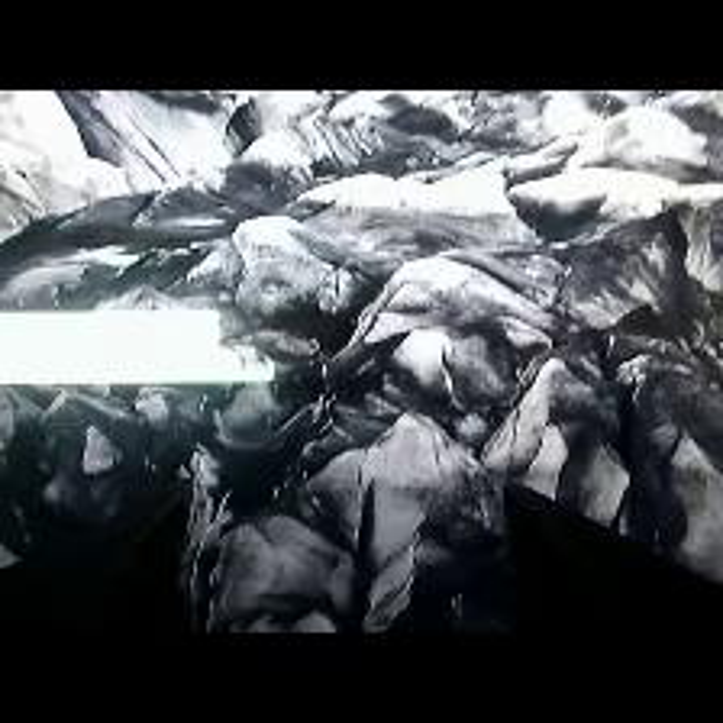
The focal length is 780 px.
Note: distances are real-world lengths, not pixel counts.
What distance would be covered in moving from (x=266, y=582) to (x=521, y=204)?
0.189 metres

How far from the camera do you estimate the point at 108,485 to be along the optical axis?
0.324 meters

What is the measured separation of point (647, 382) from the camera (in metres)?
0.314

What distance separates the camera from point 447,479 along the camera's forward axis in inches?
12.76

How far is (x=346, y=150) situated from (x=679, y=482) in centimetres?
19.3

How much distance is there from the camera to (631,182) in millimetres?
298

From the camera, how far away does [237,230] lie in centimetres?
30.3

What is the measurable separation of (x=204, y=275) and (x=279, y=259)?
0.030 meters

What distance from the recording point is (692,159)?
11.66 inches

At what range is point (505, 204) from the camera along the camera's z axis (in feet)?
0.985

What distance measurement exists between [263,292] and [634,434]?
16.3 centimetres

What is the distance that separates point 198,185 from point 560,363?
16.0 centimetres

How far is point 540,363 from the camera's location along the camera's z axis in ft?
1.028

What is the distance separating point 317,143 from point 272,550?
16.8 centimetres

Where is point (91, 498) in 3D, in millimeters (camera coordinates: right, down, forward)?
(-103, 52, 325)

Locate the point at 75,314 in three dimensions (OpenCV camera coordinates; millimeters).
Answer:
(-104, -24, 308)

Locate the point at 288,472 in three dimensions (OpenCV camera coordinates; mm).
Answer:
(-21, 41, 324)

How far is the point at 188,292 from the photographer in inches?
12.09
